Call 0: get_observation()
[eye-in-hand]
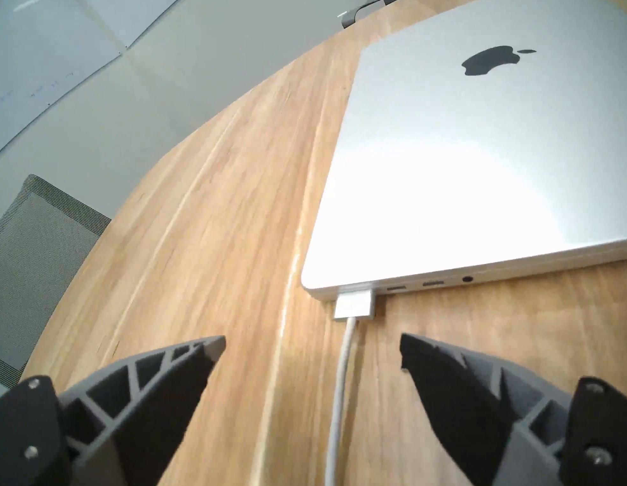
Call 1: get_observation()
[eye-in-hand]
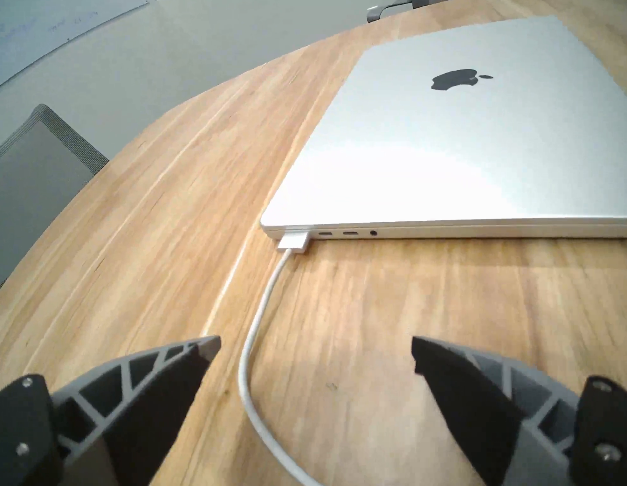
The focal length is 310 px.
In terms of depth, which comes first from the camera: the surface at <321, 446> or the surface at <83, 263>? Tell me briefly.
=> the surface at <321, 446>
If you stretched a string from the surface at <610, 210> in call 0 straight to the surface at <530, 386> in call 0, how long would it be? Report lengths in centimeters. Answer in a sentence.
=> It comes to 7.0cm.
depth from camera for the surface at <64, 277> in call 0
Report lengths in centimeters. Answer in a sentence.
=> The depth is 66.2cm.
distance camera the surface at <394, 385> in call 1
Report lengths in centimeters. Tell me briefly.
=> 11.3cm, roughly.
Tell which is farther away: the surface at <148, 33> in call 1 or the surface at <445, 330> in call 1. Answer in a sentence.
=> The surface at <148, 33> in call 1 is deeper.
